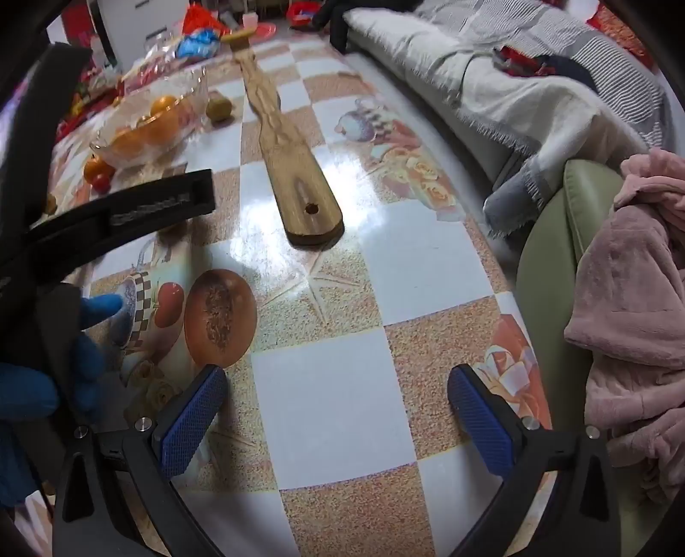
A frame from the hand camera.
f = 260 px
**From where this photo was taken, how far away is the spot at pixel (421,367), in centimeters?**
10.4cm from the camera.

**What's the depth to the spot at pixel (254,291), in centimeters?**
12.3cm, roughly.

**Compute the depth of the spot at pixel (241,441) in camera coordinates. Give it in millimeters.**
It's 94mm away.

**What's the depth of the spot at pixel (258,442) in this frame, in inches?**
It's about 3.7in away.

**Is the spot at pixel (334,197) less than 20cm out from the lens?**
Yes

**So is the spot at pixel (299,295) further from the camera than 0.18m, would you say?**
No

